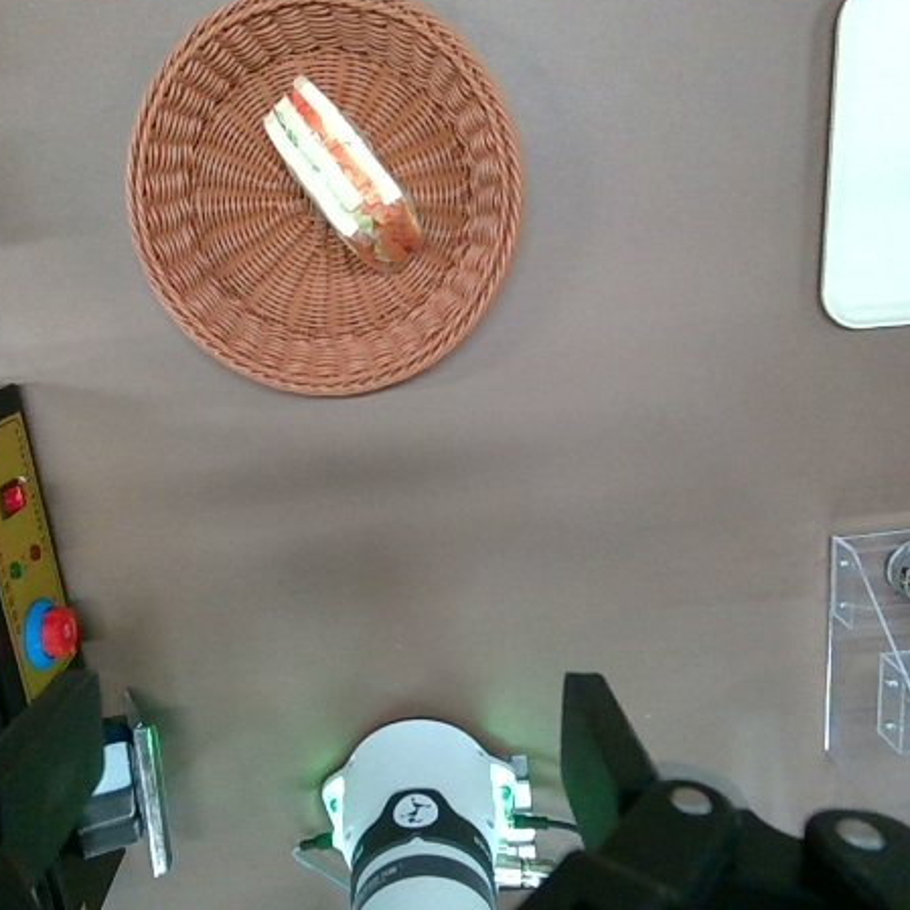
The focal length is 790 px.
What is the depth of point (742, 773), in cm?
77.0
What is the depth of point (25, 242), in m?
0.640
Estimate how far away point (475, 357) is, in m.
0.664
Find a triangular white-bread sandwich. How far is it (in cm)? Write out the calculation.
Pixel: (321, 148)
Edge pixels: (284, 97), (407, 261)
Size in the image = √((407 - 284)² + (261 - 97)²) = 205 px
Actual size ≈ 14.5 cm
Distance from the camera = focal length × actual size / size in the image = 790 × 14.5 / 205 = 55.9 cm
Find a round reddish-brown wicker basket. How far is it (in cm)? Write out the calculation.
Pixel: (244, 262)
Edge pixels: (128, 187), (519, 187)
Size in the image = 519 - 128 = 391 px
Actual size ≈ 28.7 cm
Distance from the camera = focal length × actual size / size in the image = 790 × 28.7 / 391 = 58.0 cm
